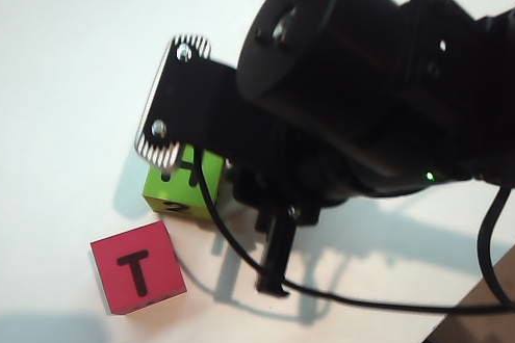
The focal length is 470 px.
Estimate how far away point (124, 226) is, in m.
0.38
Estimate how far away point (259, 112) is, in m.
0.25
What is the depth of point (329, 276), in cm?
39.9
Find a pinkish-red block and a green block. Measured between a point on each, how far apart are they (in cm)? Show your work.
Pinkish-red block: pixel (136, 261), depth: about 32.8 cm
Green block: pixel (178, 195), depth: about 34.5 cm
Gap across the image: about 5.2 cm
Depth gap = 34.5 - 32.8 = 1.7 cm
Total distance = sqrt(gap across the image^2 + depth gap^2) = sqrt(5.2^2 + 1.7^2) = 5.5 cm
